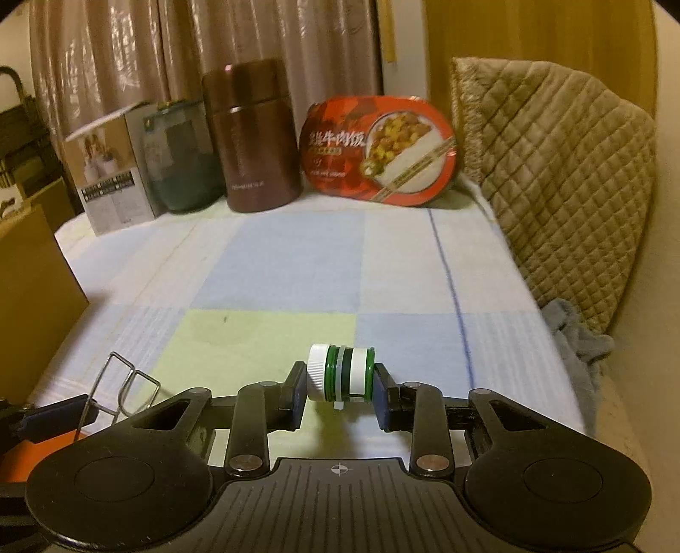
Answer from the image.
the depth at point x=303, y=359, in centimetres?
20.5 centimetres.
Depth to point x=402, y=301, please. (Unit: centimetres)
24.0 centimetres.
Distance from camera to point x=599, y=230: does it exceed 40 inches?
Nope.
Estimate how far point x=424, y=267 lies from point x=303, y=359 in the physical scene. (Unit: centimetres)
13.3 centimetres.
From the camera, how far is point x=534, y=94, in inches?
13.5 inches.
